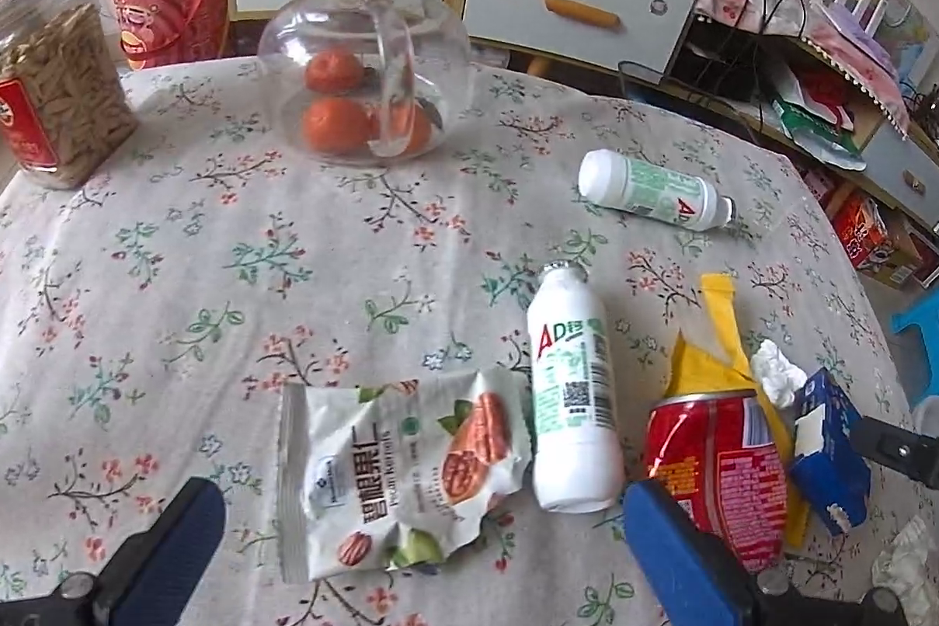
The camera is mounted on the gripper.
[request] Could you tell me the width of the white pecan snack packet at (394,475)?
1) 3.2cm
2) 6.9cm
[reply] 2
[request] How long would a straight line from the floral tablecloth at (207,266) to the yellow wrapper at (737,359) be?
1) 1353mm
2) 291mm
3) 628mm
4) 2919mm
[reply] 2
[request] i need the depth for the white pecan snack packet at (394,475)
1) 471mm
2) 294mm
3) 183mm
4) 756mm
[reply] 3
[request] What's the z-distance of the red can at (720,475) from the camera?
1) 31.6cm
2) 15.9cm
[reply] 2
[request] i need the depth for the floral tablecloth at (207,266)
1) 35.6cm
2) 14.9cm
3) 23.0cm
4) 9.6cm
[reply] 3
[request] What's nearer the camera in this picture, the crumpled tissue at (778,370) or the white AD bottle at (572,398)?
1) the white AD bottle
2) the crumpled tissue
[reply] 1
